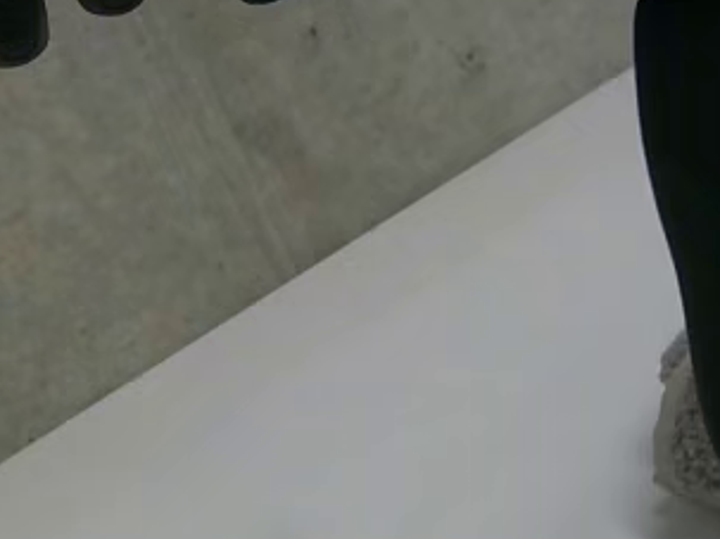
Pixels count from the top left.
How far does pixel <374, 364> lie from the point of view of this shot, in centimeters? 50.3 cm or so.
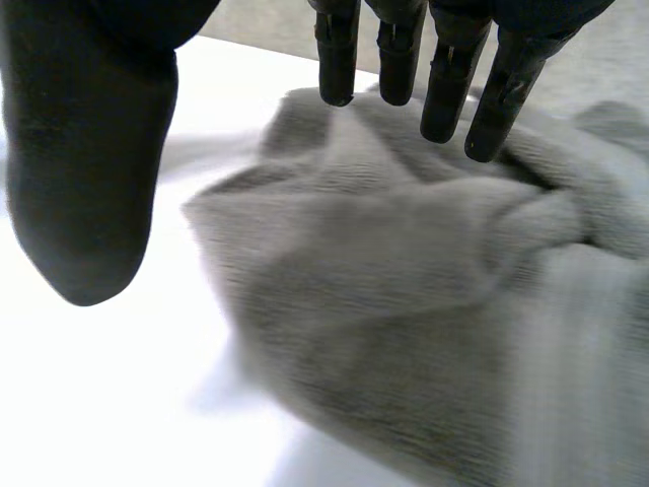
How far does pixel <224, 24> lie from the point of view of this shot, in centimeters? 85.6 cm or so.
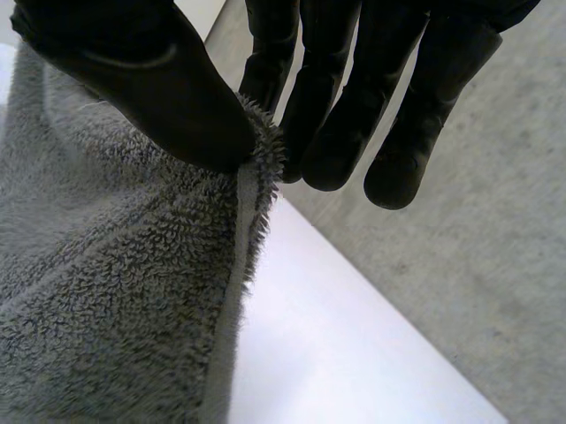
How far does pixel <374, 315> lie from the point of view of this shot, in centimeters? 66.0 cm or so.
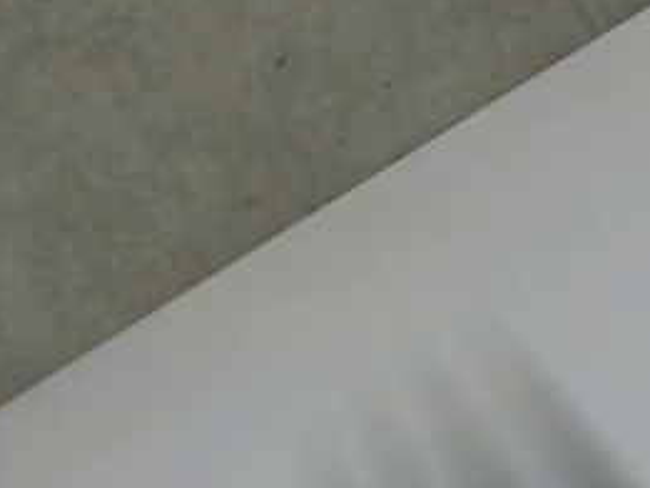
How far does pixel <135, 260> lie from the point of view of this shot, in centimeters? 67.2 cm or so.
